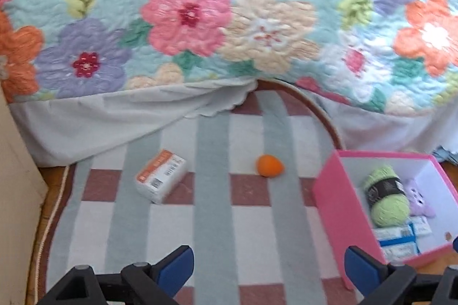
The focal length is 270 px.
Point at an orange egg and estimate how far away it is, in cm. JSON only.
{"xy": [269, 165], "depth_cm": 47.8}
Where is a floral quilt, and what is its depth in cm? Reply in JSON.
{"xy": [263, 28], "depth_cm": 34.9}
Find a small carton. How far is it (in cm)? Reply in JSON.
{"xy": [160, 175], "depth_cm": 40.7}
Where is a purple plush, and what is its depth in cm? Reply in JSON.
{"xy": [419, 201], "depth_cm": 51.5}
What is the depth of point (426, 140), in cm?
59.8
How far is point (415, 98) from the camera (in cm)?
42.7
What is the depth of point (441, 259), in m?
0.483
